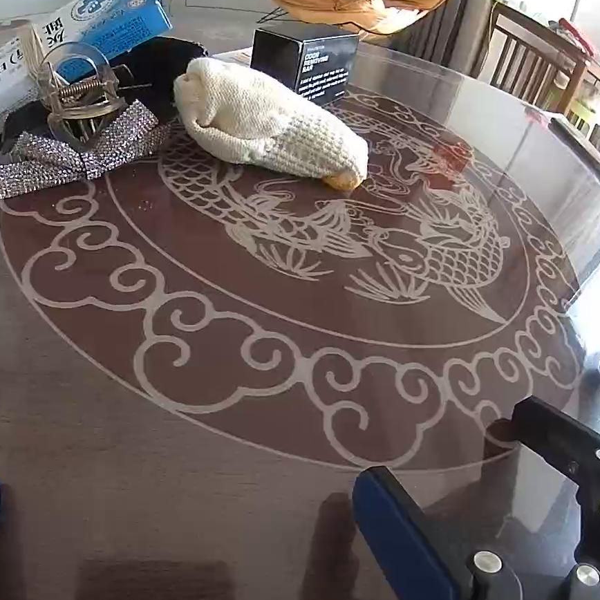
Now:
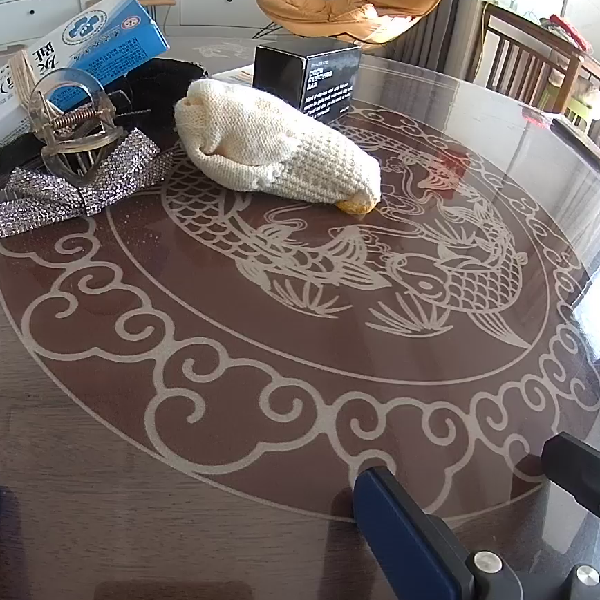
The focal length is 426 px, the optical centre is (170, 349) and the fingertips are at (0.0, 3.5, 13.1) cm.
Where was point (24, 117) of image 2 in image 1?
[32, 86]
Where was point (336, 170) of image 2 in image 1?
[325, 147]
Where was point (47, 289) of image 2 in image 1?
[47, 244]
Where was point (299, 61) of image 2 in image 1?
[296, 45]
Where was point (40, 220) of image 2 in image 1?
[43, 182]
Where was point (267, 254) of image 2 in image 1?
[255, 220]
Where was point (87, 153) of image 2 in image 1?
[89, 120]
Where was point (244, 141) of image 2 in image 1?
[238, 115]
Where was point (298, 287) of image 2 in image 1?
[283, 252]
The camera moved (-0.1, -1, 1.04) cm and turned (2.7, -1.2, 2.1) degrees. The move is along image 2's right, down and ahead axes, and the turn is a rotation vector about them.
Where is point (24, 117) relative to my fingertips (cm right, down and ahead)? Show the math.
In image 1: (32, 86)
Lens distortion: too large to triangulate
Estimated depth ≈ 16.8 cm
Right of the camera ≈ -6.8 cm
Down from the camera ≈ -10.7 cm
From the fingertips = (right, down, depth) - fingertips = (-6.8, -10.7, 16.8) - (0.0, 3.5, 13.1) = (-6.8, -14.2, 3.7) cm
Between the fingers? no
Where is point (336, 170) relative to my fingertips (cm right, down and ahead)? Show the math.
In image 1: (325, 147)
Lens distortion: too large to triangulate
Estimated depth ≈ 17.0 cm
Right of the camera ≈ 7.5 cm
Down from the camera ≈ -8.1 cm
From the fingertips = (right, down, depth) - fingertips = (7.5, -8.1, 17.0) - (0.0, 3.5, 13.1) = (7.5, -11.6, 3.9) cm
Between the fingers? no
